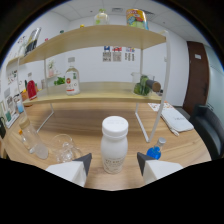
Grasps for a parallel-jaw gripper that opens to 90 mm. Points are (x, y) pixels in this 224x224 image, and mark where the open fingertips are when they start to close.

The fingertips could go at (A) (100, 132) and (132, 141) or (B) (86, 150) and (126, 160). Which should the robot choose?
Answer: A

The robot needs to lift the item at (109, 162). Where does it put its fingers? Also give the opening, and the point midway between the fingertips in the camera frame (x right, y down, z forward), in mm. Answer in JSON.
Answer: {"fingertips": [[95, 137], [133, 140]], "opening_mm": 61, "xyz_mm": [4, 43, 135]}

